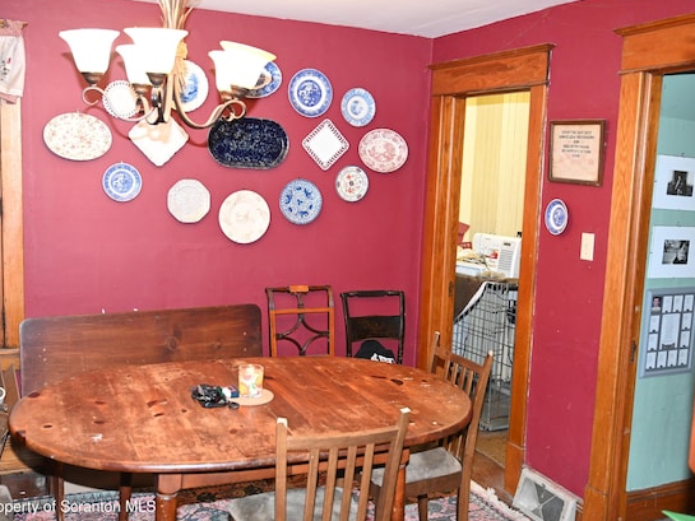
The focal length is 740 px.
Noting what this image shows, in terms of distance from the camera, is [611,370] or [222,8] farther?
[222,8]

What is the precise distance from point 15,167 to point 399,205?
85.4 inches

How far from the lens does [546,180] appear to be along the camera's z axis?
3588mm

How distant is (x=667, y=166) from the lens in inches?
131

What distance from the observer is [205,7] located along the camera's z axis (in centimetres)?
384

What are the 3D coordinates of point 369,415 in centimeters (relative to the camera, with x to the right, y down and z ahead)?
(7, 53, 254)

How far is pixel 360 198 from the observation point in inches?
174

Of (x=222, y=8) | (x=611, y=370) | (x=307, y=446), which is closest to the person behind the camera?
(x=307, y=446)

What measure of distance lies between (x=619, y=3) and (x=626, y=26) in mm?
126

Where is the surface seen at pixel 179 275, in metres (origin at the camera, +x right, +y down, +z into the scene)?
(-0.92, 0.08, 4.03)

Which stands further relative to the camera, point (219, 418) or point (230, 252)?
point (230, 252)

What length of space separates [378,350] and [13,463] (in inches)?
79.7

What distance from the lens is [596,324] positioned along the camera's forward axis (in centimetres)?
333

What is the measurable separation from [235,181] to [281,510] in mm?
2379

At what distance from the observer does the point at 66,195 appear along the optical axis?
375cm

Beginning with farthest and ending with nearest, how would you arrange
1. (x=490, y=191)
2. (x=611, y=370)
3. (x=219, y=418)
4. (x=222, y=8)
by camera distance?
(x=490, y=191)
(x=222, y=8)
(x=611, y=370)
(x=219, y=418)

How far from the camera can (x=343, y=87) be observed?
4299 millimetres

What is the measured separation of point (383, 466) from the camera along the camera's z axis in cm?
279

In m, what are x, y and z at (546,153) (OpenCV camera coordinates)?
(0.96, -0.52, 3.59)

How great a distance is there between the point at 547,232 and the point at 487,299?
4.29 ft

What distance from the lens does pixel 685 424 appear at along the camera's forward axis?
365 centimetres

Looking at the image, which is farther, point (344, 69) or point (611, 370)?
point (344, 69)

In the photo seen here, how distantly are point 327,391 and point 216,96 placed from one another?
1915 millimetres
